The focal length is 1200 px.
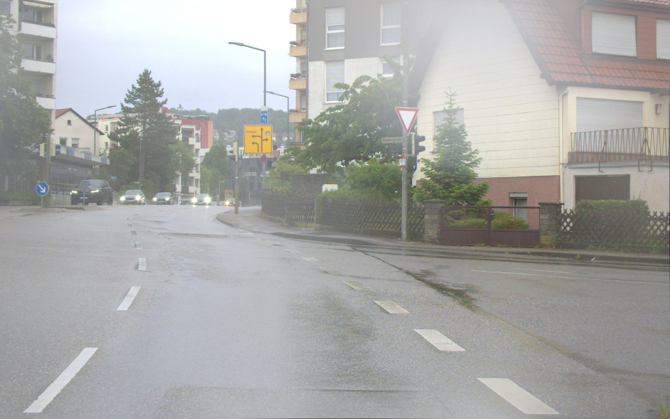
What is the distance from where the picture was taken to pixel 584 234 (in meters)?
28.4

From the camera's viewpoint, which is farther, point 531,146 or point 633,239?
point 531,146

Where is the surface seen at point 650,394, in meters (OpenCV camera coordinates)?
(2.43, 1.44, 9.16)

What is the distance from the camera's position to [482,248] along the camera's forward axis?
28513mm

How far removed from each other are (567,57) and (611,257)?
8640mm

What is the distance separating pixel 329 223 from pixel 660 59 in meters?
10.8

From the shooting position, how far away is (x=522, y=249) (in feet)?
91.1

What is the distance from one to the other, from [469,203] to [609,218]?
505cm

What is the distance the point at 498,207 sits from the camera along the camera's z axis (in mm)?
29983

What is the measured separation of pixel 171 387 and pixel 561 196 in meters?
25.1

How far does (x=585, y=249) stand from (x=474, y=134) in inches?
221

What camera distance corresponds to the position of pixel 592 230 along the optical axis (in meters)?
29.0

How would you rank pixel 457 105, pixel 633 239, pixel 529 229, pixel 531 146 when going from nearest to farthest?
1. pixel 633 239
2. pixel 529 229
3. pixel 531 146
4. pixel 457 105

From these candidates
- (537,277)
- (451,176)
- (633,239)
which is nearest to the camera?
(537,277)

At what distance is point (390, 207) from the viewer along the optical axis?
32.9 m

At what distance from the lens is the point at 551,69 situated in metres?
33.2

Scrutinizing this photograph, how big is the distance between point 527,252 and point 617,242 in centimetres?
257

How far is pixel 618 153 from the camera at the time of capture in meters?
33.2

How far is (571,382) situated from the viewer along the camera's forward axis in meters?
9.61

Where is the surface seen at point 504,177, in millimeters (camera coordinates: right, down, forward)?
(5044, -810, 35188)

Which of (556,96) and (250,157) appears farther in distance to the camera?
(250,157)

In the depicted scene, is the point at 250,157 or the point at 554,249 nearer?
the point at 554,249

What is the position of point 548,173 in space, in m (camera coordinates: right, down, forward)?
(6.00, -0.88, 33.36)
